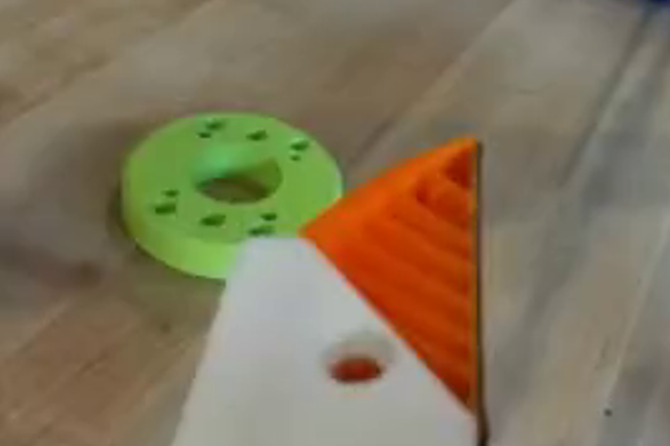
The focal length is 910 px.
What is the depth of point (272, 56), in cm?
49.4
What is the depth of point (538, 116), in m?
0.508
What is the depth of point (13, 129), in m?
0.405
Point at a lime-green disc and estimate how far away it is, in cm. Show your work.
Position in the image: (234, 176)
Edge pixels: (136, 240), (303, 133)
Size in the image = √((303 - 136)² + (240 - 133)²) = 198 px
Physical size ≈ 8.6 cm
Depth = focal length × physical size / size in the image = 910 × 8.6 / 198 = 39.5 cm
